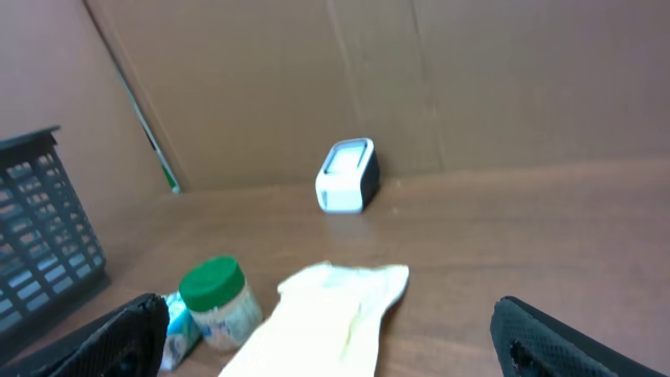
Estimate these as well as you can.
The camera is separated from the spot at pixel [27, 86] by 81 cm.
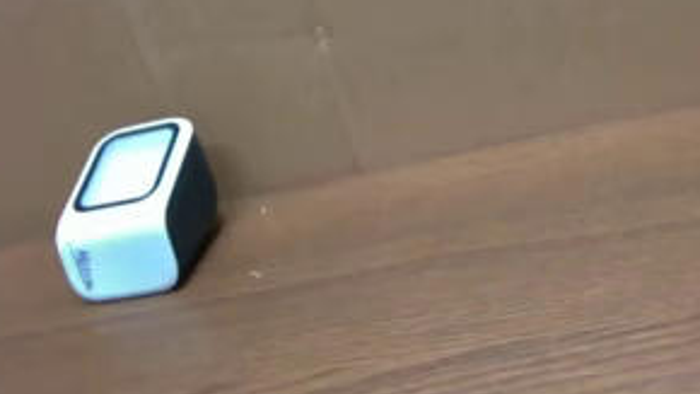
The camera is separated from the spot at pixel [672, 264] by 41 cm.
